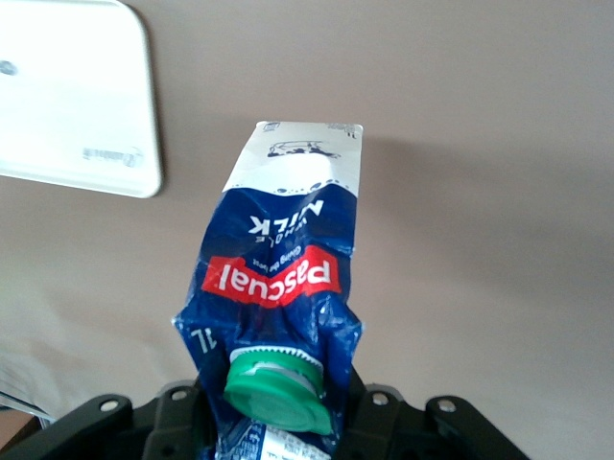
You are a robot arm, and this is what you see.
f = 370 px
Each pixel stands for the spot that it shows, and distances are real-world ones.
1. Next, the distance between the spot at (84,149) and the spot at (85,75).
9.4 centimeters
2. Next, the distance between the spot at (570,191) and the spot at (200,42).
40.3 centimeters
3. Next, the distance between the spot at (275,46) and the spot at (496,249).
31.7 centimeters
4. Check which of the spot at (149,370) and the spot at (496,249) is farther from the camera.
the spot at (149,370)
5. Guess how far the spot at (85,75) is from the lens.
43.3 centimeters
